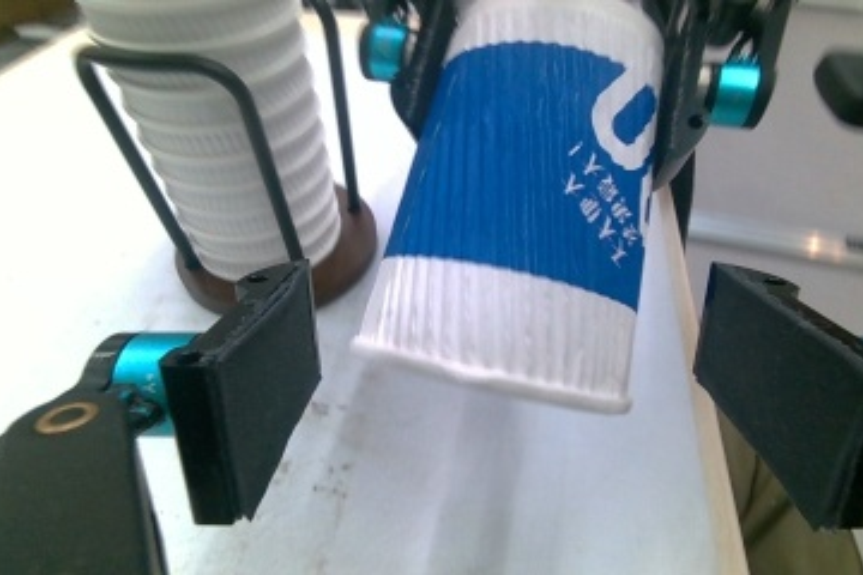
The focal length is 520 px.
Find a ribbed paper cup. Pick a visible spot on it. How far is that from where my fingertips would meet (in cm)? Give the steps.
Where the fingertips would meet: pixel (508, 316), depth ≈ 11.2 cm
Ribbed paper cup: pixel (504, 300), depth ≈ 10.1 cm
Forward = object depth - fingertip depth = 10.1 - 11.2 = -1.1 cm
Right of the fingertips ≈ -0.2 cm
Down from the fingertips ≈ -0.4 cm
Straight-line distance = √(forward² + right² + down²) = √((-1.1)² + (-0.2)² + (-0.4)²) = 1.2 cm
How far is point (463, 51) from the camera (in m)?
0.125
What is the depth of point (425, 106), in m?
0.141
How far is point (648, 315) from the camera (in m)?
0.267
